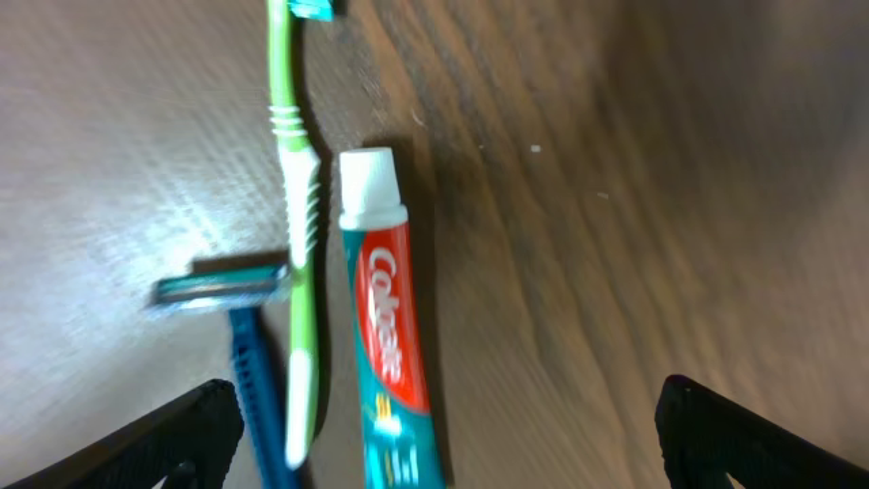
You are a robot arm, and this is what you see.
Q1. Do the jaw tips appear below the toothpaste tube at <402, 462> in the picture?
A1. No.

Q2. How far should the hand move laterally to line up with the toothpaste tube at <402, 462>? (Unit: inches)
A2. 0.5 in left or so.

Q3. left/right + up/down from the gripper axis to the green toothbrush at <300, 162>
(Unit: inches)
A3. It's 1.7 in left and 1.4 in up.

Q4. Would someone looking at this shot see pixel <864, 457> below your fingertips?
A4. Yes.

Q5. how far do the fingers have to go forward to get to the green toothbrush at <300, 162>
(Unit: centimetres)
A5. 6.4 cm or so.

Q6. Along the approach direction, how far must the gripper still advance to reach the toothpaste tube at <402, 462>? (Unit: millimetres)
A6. Approximately 41 mm.

